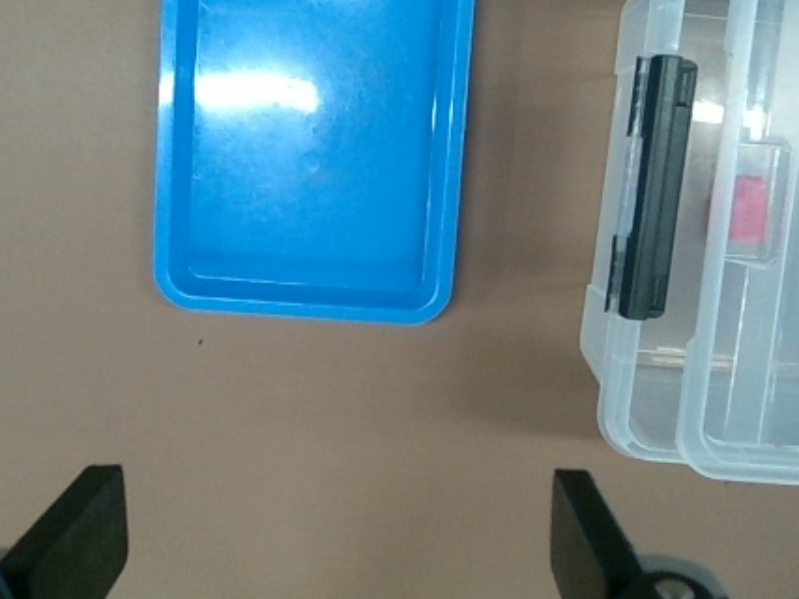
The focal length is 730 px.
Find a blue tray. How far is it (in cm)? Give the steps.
Location: (313, 81)
Endpoints: (160, 113), (463, 133)
Apparent size = sqrt((463 - 160)**2 + (133 - 113)**2) = 304 px
Actual size ~ 26.1 cm
Distance from the camera = focal length * actual size / apparent size = 730 * 26.1 / 304 = 62.7 cm
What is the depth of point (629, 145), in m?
0.498
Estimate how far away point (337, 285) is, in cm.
66.8
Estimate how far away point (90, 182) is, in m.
0.656
